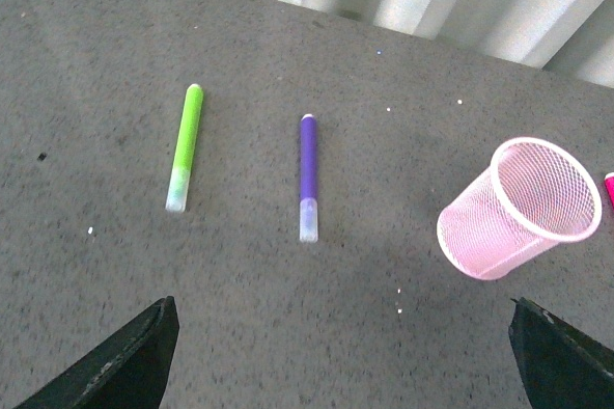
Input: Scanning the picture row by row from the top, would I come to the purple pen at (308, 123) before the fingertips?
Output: Yes.
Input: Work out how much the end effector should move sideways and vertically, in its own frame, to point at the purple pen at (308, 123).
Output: 0.3 cm left and 4.3 cm down.
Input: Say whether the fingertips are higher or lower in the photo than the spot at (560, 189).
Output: Lower.
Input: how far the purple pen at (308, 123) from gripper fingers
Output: 32.2 cm.
